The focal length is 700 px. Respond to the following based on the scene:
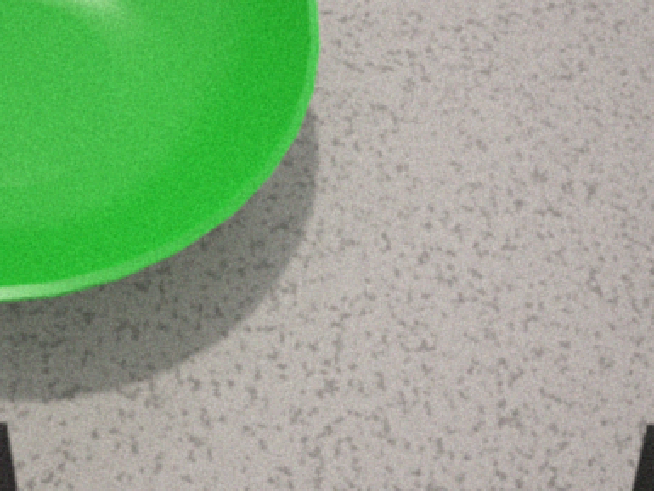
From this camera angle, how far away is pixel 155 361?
8.61 inches

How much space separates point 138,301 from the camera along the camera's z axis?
0.736 ft

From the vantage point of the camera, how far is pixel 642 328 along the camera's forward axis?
0.935 ft

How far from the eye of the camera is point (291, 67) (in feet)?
0.735

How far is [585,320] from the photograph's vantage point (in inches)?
10.95

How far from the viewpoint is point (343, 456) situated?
227 millimetres

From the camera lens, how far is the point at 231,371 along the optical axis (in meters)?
0.226

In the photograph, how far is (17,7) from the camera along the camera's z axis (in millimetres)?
248
